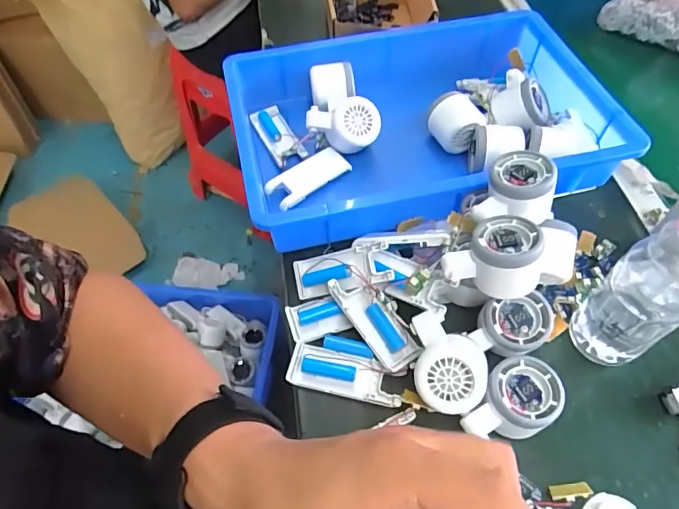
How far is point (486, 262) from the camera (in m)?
0.387
